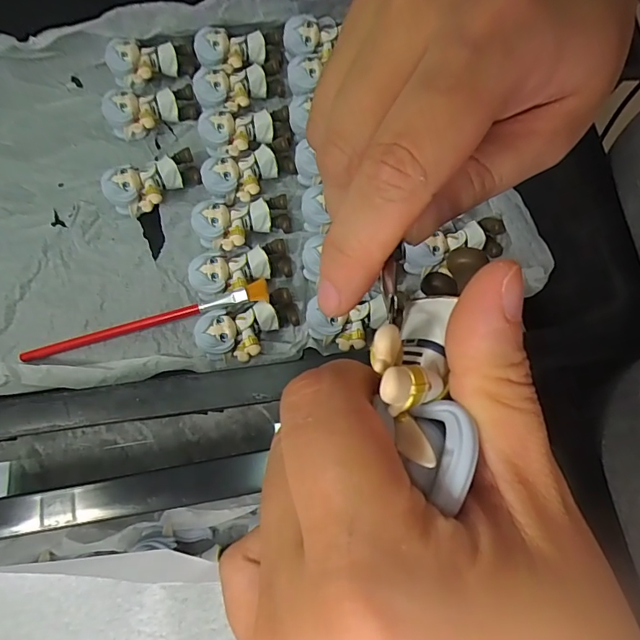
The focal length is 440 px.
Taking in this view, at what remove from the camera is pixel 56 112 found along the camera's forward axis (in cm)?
34.1

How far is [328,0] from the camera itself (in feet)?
1.07

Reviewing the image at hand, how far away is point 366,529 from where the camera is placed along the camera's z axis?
69 millimetres

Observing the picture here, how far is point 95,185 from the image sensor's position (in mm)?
320

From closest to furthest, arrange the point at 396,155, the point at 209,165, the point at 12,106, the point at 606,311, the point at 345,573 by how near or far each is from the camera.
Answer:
the point at 345,573, the point at 396,155, the point at 606,311, the point at 209,165, the point at 12,106

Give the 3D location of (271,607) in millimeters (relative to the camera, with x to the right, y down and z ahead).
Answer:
(-8, 51, 78)

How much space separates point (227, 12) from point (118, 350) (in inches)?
10.07

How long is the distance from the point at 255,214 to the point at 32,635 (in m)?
0.23

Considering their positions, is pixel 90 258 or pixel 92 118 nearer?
pixel 90 258

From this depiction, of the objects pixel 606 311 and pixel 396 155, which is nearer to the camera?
pixel 396 155

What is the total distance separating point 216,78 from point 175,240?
11.9cm

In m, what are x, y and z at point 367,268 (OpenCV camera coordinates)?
(0.011, -0.012, 0.104)

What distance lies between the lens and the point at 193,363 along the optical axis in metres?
0.28

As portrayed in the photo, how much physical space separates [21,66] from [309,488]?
423mm

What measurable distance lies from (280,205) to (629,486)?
241 mm

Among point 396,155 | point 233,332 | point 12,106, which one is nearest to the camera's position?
point 396,155

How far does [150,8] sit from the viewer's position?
0.32m

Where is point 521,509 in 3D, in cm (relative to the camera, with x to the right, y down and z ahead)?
(3.7, 3.5, 8.2)

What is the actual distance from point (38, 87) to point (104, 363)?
23.5cm

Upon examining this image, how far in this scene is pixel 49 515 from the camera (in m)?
0.18

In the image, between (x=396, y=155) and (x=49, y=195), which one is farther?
(x=49, y=195)

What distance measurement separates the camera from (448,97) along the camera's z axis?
0.290 ft

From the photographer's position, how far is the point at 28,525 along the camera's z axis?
17.8 cm
